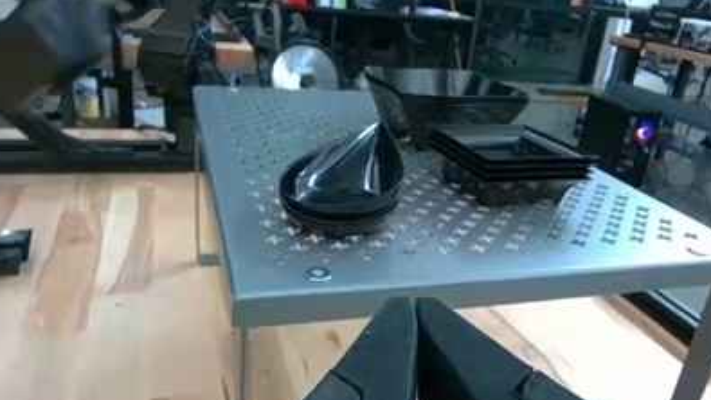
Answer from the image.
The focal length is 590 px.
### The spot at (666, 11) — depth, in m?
Its depth is about 3.53m.

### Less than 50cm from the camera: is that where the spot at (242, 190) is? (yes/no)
Yes

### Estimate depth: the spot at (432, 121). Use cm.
Maybe 34cm.

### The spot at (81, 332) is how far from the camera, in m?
It's 0.41m away.

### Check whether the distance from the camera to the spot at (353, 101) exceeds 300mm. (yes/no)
Yes

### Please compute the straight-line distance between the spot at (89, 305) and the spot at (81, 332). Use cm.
Looks like 4cm.

